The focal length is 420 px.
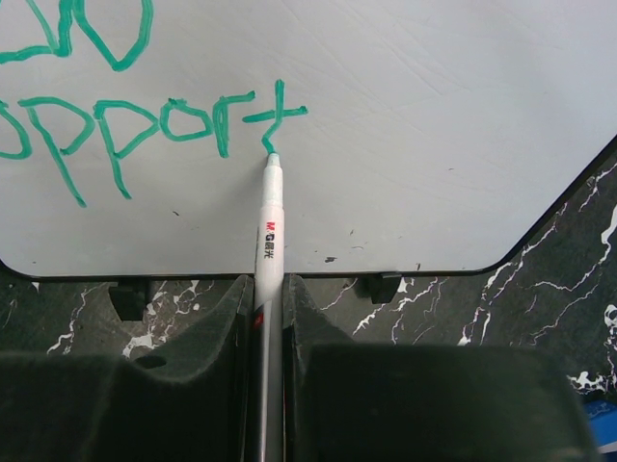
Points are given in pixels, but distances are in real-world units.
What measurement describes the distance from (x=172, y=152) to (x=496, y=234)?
16.6 cm

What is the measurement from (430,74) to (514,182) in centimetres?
7.5

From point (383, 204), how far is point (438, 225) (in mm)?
36

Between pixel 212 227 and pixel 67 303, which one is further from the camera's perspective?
pixel 67 303

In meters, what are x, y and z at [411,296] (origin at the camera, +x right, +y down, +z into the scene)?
(0.073, 0.047, 0.300)

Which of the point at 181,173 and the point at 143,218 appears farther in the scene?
the point at 143,218

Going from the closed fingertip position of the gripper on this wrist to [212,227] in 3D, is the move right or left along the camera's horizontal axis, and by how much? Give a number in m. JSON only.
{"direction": "left", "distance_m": 0.033}

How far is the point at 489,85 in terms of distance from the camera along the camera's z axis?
0.149 metres

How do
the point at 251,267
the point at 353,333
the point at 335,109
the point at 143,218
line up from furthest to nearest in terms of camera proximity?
the point at 251,267 → the point at 143,218 → the point at 335,109 → the point at 353,333

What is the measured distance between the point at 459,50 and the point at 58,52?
0.421 ft

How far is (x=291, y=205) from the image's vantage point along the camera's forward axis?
0.194 meters

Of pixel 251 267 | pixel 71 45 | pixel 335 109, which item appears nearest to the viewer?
pixel 71 45

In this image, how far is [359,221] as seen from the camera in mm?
207

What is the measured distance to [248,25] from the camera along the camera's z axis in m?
0.126

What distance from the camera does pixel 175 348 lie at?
80 millimetres

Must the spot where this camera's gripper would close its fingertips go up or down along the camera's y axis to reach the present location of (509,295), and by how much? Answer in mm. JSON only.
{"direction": "down", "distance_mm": 29}

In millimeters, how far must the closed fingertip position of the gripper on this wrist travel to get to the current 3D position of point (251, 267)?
90

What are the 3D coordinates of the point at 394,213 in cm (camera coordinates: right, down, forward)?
(4.1, -0.9, 20.3)

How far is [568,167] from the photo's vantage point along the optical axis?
18.4 cm

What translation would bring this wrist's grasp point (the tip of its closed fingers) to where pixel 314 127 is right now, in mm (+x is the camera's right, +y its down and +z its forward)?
(16, -58, 10)

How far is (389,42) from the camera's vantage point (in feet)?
0.439

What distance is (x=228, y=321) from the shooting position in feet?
0.332

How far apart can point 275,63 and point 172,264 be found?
13.5 cm

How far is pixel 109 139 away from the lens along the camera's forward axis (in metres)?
0.157

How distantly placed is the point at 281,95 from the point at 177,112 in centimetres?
3.8

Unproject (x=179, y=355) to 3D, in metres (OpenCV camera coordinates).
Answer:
(-0.024, 0.023, 0.077)

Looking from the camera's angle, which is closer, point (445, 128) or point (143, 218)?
point (445, 128)
